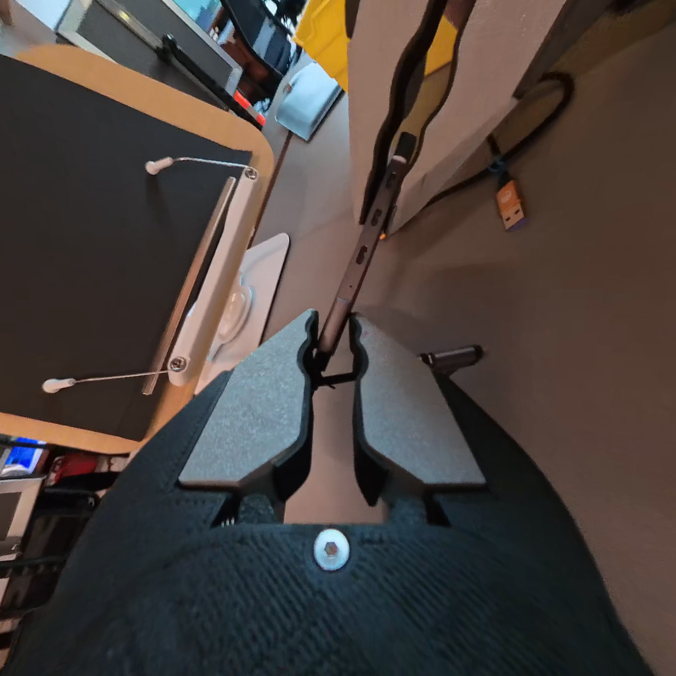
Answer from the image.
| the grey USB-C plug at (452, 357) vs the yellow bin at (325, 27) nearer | The grey USB-C plug |
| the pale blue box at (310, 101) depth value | 48 cm |
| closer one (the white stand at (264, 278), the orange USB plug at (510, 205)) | The orange USB plug |
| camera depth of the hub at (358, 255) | 13 cm |
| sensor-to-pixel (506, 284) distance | 18 cm |
